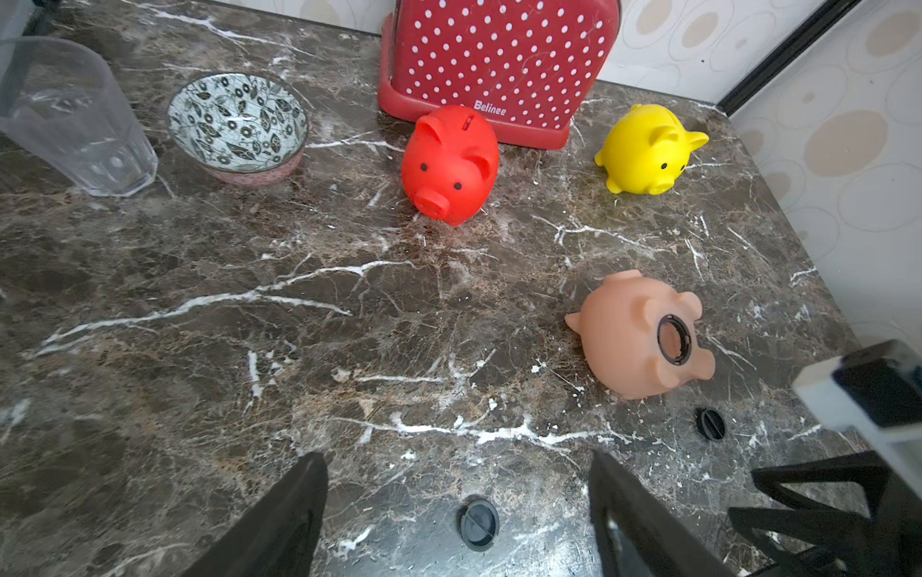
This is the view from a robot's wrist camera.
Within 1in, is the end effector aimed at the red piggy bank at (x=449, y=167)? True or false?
false
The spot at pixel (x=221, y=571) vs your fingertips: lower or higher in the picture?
lower
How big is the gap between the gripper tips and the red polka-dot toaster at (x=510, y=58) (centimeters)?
roughly 40.5cm
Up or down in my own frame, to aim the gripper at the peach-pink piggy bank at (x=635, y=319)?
down
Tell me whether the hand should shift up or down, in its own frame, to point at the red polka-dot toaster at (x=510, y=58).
up
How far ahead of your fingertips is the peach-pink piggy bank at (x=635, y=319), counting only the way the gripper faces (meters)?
roughly 0.189m
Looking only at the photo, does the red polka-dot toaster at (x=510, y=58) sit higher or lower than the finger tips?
higher
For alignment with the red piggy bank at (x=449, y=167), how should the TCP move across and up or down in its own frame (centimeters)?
0.6cm to the left, 4.5cm up
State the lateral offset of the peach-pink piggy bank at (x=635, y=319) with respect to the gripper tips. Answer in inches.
6.5in to the right
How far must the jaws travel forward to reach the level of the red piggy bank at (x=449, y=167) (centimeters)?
roughly 26.5cm
